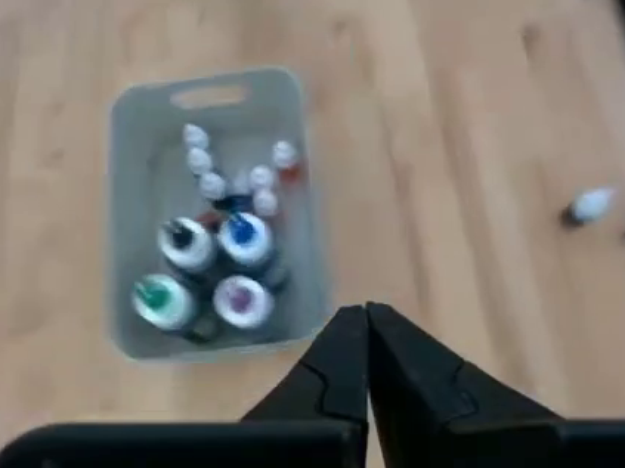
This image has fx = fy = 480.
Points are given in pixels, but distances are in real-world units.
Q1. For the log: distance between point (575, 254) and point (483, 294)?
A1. 7.9 centimetres

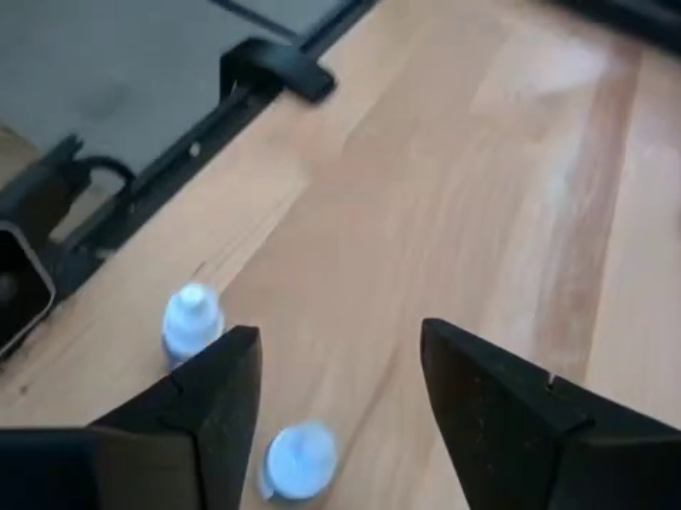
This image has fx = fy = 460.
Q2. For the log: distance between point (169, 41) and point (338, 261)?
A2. 160.2 centimetres

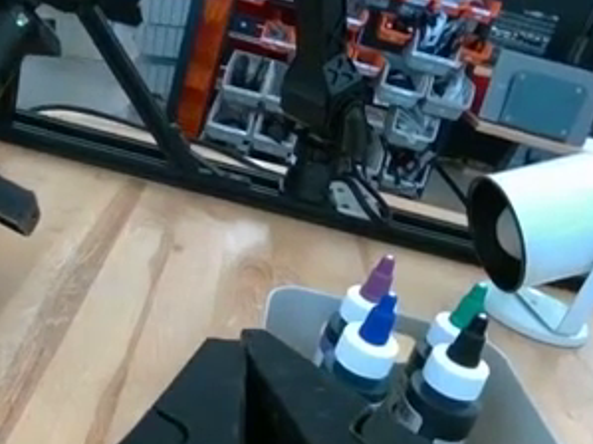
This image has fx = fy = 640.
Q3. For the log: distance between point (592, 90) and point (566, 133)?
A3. 15.0 centimetres

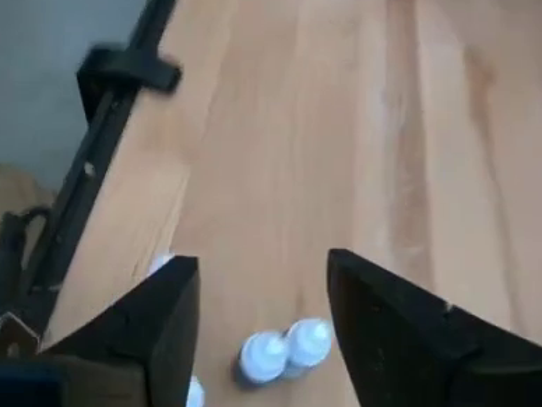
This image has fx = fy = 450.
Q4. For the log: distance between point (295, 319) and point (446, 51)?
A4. 24.8 centimetres

